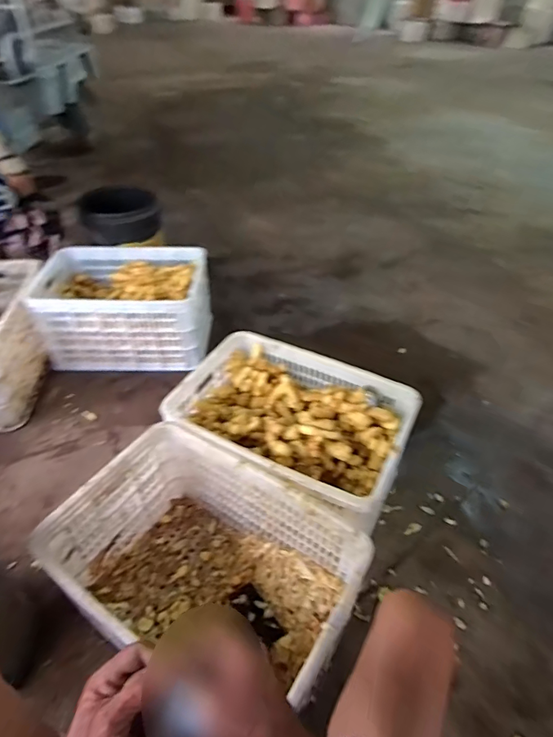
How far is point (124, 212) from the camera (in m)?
1.602
